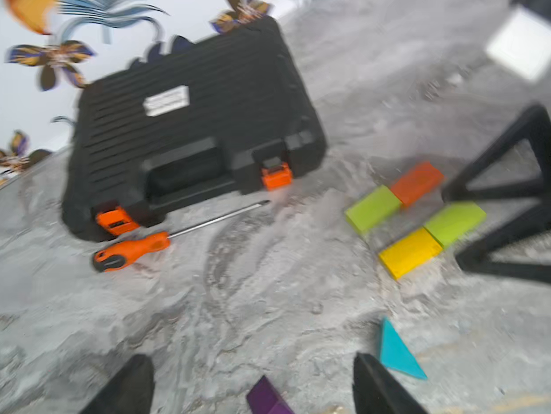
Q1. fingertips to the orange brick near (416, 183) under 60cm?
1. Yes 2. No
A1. 1. Yes

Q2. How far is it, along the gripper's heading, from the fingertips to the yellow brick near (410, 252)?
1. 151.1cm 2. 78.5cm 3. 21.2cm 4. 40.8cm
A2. 3. 21.2cm

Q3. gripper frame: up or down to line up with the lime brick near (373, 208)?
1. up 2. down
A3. 2. down

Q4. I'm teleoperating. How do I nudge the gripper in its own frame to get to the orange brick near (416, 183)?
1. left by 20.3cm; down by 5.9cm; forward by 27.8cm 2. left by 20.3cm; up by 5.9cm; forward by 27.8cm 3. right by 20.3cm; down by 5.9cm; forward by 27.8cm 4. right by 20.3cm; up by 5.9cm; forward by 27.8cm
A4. 3. right by 20.3cm; down by 5.9cm; forward by 27.8cm

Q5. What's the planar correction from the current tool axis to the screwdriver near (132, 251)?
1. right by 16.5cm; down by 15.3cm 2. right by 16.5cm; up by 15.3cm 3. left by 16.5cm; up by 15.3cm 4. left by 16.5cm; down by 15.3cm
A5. 4. left by 16.5cm; down by 15.3cm

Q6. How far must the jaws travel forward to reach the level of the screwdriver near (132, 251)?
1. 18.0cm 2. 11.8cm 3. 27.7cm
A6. 3. 27.7cm

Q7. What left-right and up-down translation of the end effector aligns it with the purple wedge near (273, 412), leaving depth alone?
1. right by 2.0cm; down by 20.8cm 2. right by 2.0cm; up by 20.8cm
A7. 1. right by 2.0cm; down by 20.8cm

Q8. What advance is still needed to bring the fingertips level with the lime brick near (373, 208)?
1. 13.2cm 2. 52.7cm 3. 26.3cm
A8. 3. 26.3cm

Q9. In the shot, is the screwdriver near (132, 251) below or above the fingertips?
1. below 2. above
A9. 2. above

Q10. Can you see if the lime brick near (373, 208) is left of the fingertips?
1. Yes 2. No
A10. 2. No

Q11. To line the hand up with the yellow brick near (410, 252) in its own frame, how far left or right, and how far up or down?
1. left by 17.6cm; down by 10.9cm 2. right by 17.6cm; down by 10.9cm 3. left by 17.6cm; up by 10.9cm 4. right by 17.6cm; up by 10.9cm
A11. 2. right by 17.6cm; down by 10.9cm

